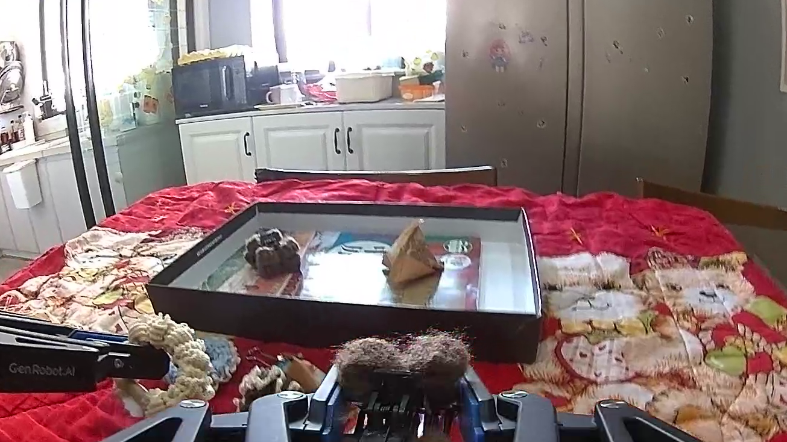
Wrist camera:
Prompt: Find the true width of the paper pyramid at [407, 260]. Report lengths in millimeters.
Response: 43 millimeters.

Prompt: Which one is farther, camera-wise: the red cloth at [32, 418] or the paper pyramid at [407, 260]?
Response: The paper pyramid.

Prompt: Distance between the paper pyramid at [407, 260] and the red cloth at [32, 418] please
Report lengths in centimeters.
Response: 34.8 centimeters.

